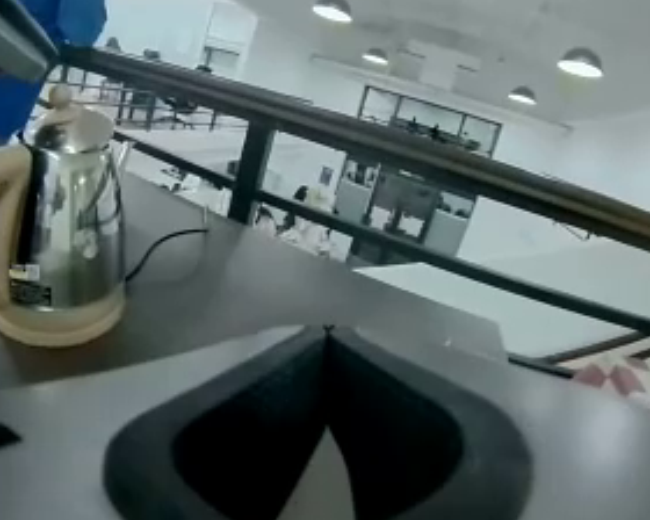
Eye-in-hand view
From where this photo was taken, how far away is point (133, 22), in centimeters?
484.6 centimeters
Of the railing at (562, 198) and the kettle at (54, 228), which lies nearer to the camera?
the kettle
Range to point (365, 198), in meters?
8.319 meters
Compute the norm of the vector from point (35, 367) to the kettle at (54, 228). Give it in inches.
5.3 inches
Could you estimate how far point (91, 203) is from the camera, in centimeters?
29.6 centimeters
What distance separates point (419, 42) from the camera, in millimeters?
5358 millimeters
